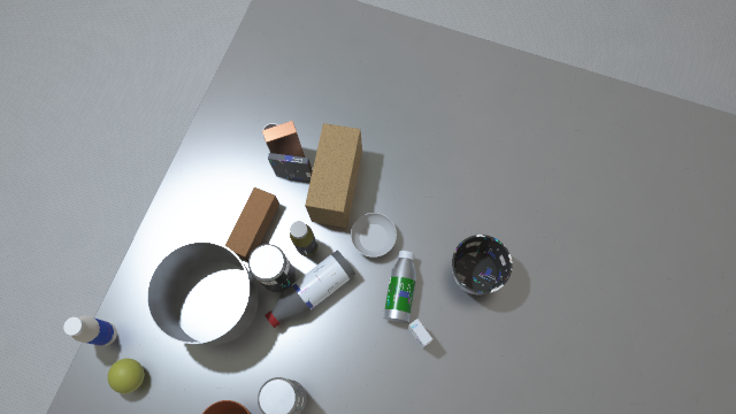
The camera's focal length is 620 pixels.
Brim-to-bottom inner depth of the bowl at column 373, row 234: 2.3 centimeters
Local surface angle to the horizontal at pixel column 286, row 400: 0°
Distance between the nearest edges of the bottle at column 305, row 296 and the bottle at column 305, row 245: 2.9 centimeters
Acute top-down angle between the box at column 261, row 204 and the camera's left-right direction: 67°
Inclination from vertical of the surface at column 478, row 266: 90°
